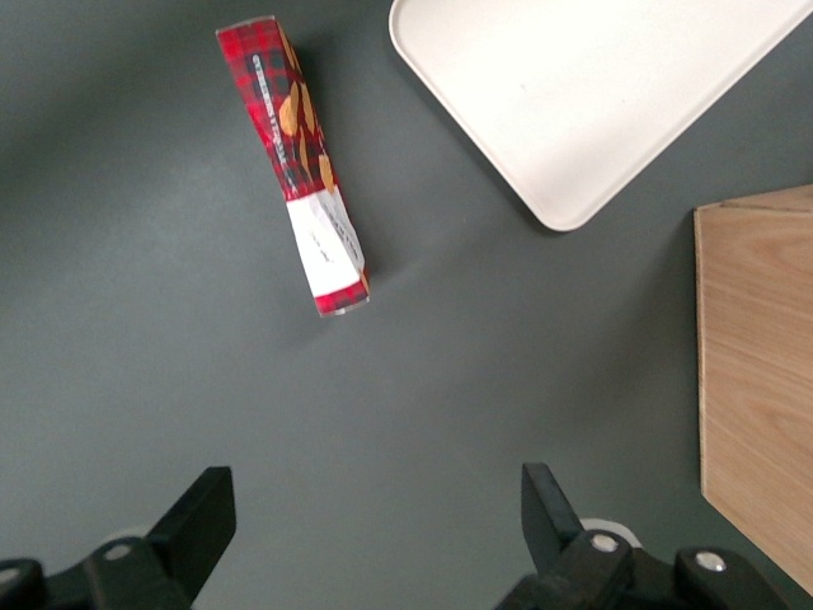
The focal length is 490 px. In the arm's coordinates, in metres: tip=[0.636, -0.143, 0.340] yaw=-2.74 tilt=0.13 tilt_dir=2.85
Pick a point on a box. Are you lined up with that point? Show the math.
Box: pixel (295, 167)
Where the gripper would land: (362, 304)
Gap right in the image ≈ -0.044 m
Gap up in the image ≈ 0.104 m
Image right, in the arm's axes = (cos(yaw), sin(yaw)) = (cos(-2.74), sin(-2.74)) = (-0.920, -0.391)
Image up, in the arm's axes = (-sin(yaw), cos(yaw)) = (0.391, -0.920)
Move = gap right × image right + gap up × image up = -0.044 × (-0.920, -0.391) + 0.104 × (0.391, -0.920) = (0.081, -0.078) m
Goal = tip + move = (0.636, -0.143) + (0.081, -0.078) = (0.717, -0.221) m
Length of the move = √(0.081² + (-0.078)²) = 0.112 m
Lined up (within 0.02 m)? 0.112 ≥ 0.02, so no
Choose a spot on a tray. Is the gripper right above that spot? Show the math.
Tray: pixel (584, 76)
Where the gripper would land: (362, 304)
Gap right in the image ≈ 0.214 m
Gap up in the image ≈ 0.186 m
Image right, in the arm's axes = (cos(yaw), sin(yaw)) = (cos(-2.74), sin(-2.74)) = (-0.920, -0.391)
Image up, in the arm's axes = (-sin(yaw), cos(yaw)) = (0.391, -0.920)
Move = gap right × image right + gap up × image up = 0.214 × (-0.920, -0.391) + 0.186 × (0.391, -0.920) = (-0.124, -0.255) m
Goal = tip + move = (0.636, -0.143) + (-0.124, -0.255) = (0.512, -0.398) m
Length of the move = √((-0.124)² + (-0.255)²) = 0.284 m
Lined up (within 0.02 m)? 0.284 ≥ 0.02, so no
